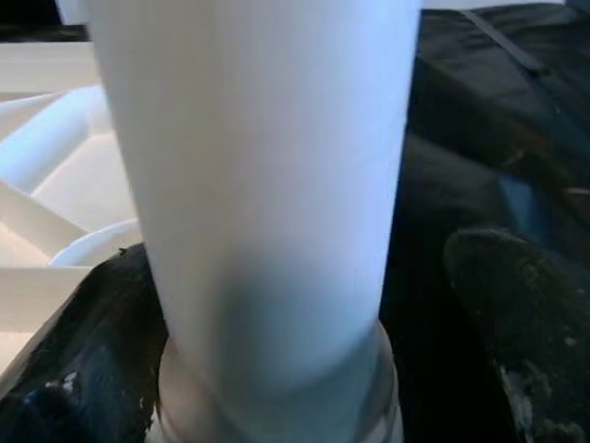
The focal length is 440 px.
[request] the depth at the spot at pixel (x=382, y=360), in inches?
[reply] 2.9in
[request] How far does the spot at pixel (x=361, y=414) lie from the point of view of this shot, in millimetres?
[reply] 67mm
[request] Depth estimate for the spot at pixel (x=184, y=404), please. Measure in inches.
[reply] 2.7in
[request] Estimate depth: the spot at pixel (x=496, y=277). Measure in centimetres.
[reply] 7.4cm
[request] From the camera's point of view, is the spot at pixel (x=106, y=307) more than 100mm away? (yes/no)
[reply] no
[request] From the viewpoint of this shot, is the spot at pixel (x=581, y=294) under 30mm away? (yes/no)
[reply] no
